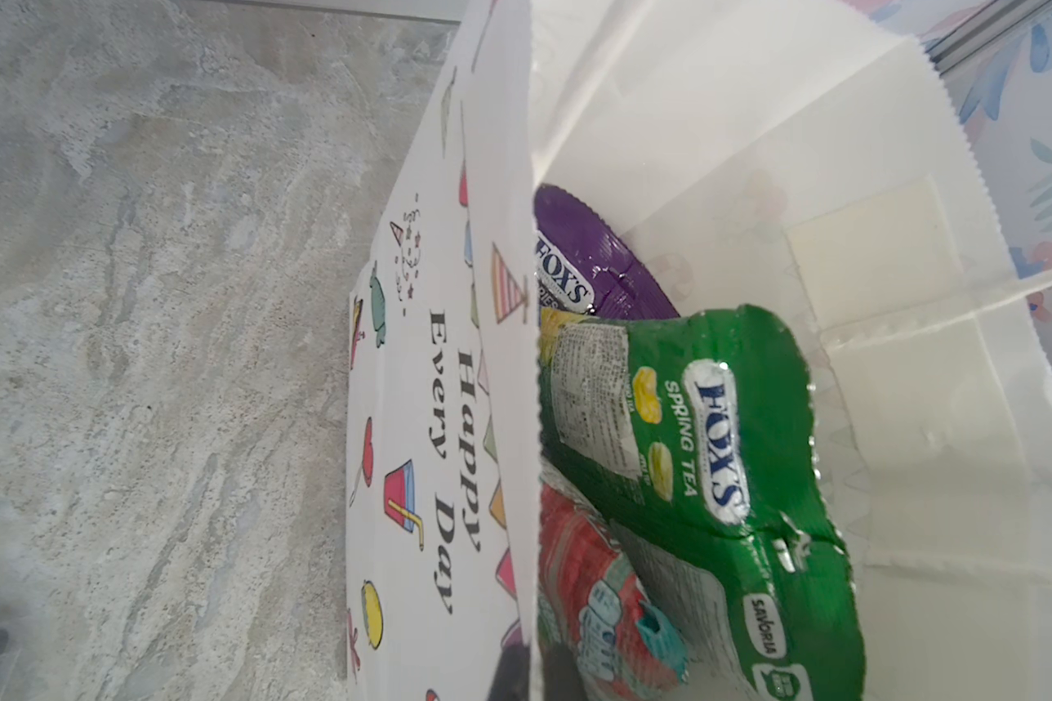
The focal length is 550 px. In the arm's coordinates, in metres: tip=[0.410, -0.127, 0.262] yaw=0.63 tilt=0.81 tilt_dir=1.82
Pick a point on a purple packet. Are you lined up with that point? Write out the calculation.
Purple packet: at (589, 254)
Where the gripper would land, going straight down: (383, 565)
Error right in the picture ≈ 0.065 m
Error up in the picture ≈ 0.132 m
Picture right, in the arm's axes = (cos(yaw), sin(yaw)) = (cos(0.63), sin(0.63)) = (0.808, 0.589)
Picture up, in the arm's axes = (-sin(yaw), cos(yaw)) = (-0.589, 0.808)
Move = error right * picture right + error up * picture up = 0.065 * (0.808, 0.589) + 0.132 * (-0.589, 0.808) = (-0.025, 0.145) m
Goal = tip + move = (0.410, -0.127) + (-0.025, 0.145) = (0.385, 0.018) m
Distance to move = sqrt((-0.025)^2 + 0.145^2) = 0.147 m
Lined up (within 0.02 m)? 0.147 >= 0.02, so no
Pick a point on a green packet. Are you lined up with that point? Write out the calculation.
Green packet: at (707, 466)
Where the gripper would land, going straight down: (383, 565)
Error right in the picture ≈ 0.057 m
Error up in the picture ≈ 0.035 m
Picture right, in the arm's axes = (cos(yaw), sin(yaw)) = (cos(0.63), sin(0.63)) = (0.808, 0.589)
Picture up, in the arm's axes = (-sin(yaw), cos(yaw)) = (-0.589, 0.808)
Move = error right * picture right + error up * picture up = 0.057 * (0.808, 0.589) + 0.035 * (-0.589, 0.808) = (0.025, 0.062) m
Goal = tip + move = (0.410, -0.127) + (0.025, 0.062) = (0.435, -0.065) m
Distance to move = sqrt(0.025^2 + 0.062^2) = 0.067 m
Lined up (within 0.02 m)? 0.067 >= 0.02, so no
